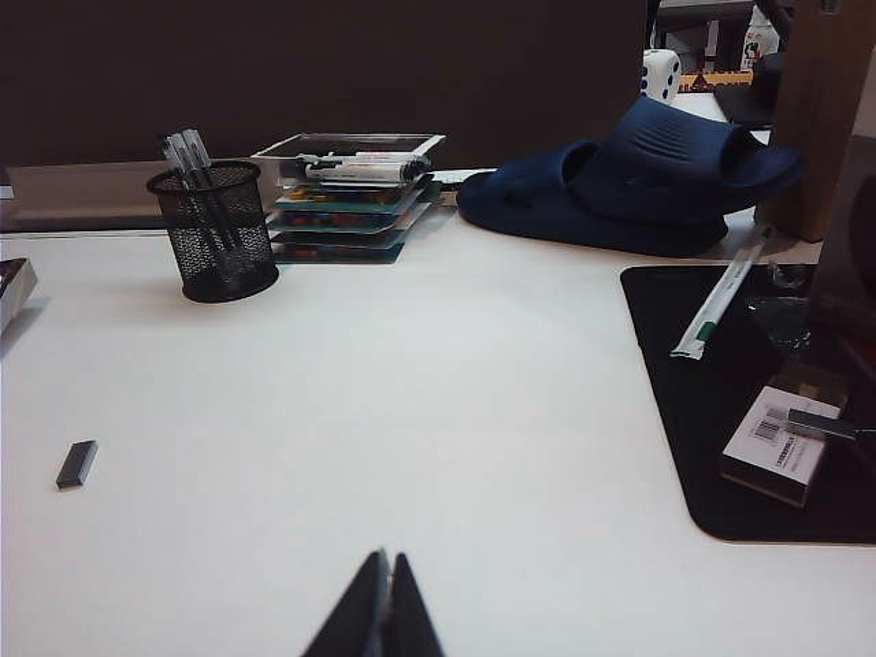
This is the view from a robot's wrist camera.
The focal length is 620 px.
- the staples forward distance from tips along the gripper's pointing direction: 193 millimetres
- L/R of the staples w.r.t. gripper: Left
